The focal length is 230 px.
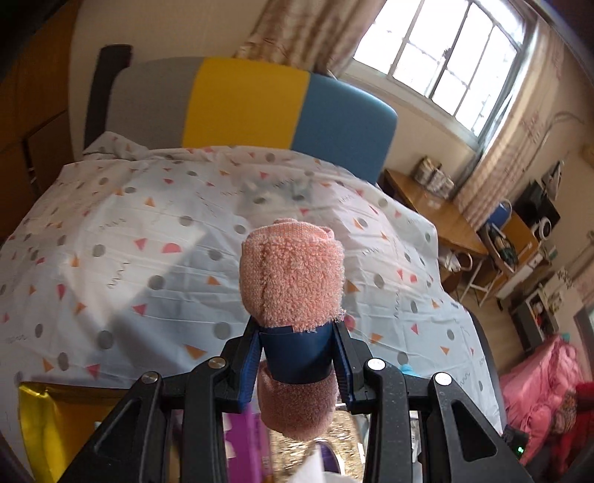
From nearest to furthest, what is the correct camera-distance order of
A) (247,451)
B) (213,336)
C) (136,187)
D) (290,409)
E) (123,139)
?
(290,409) < (247,451) < (213,336) < (136,187) < (123,139)

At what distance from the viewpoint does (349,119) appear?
679 millimetres

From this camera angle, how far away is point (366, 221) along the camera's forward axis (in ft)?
1.816

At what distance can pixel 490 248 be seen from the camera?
1165 millimetres

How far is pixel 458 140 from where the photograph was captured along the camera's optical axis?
97.4 centimetres

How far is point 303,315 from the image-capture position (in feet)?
0.345

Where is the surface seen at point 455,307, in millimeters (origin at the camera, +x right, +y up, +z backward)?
(484, -142, -555)

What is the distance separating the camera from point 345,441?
0.611ft

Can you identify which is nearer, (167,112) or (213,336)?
(213,336)

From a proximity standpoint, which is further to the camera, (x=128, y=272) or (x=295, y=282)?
(x=128, y=272)

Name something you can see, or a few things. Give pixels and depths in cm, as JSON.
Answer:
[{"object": "pink towel roll", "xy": [291, 277], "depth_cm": 10.7}]

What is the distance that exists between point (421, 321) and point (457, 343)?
0.469ft

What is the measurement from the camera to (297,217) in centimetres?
54.7

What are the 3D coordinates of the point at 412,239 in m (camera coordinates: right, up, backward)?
(0.386, 0.066, -0.680)

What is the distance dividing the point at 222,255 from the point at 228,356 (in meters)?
0.373

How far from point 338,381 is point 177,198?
1.667ft

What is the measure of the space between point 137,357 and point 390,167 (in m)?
1.315

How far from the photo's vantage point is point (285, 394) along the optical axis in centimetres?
10.6
